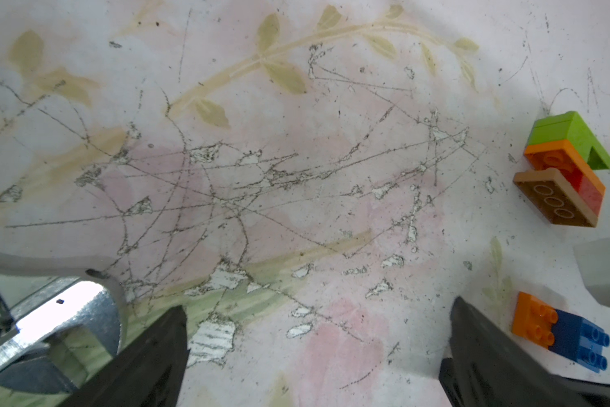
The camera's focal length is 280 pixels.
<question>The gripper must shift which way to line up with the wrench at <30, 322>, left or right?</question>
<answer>Left.</answer>
